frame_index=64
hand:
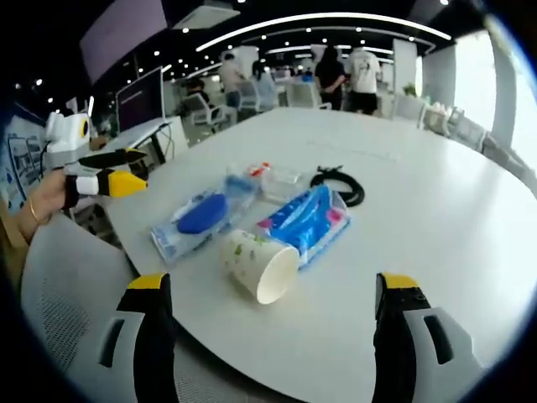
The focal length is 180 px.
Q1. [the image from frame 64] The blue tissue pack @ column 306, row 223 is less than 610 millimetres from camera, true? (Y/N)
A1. Y

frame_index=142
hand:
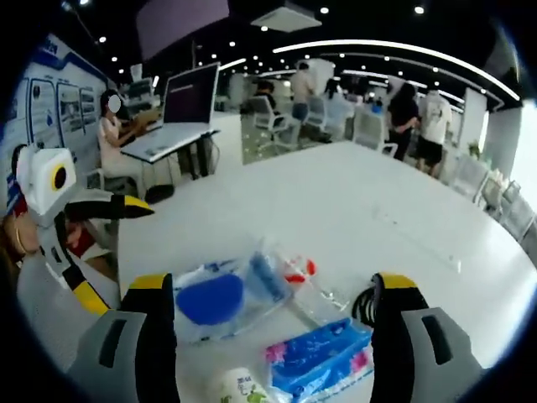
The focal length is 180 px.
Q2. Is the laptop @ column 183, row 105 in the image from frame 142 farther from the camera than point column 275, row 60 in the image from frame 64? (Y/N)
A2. N

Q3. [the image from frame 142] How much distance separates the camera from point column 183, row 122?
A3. around 582 millimetres

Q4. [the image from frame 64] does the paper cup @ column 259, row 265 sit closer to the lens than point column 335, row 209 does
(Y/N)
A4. Y

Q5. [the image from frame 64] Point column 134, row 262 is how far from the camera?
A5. around 233 millimetres

